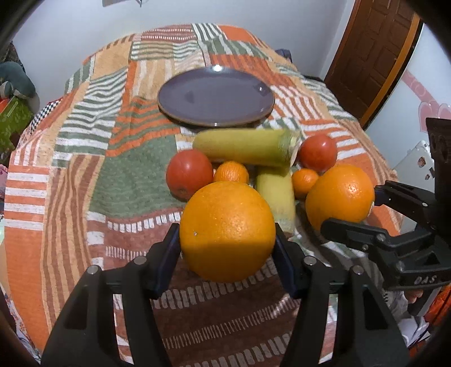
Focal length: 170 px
Would you mind estimating how wide the big orange is in mm? Digits only.
Answer:
55
What's the depth to the bare purple plate in mm? Digits only.
Answer:
266
Which of these is closer to the viewer: the patchwork cover or the big orange?
Answer:
big orange
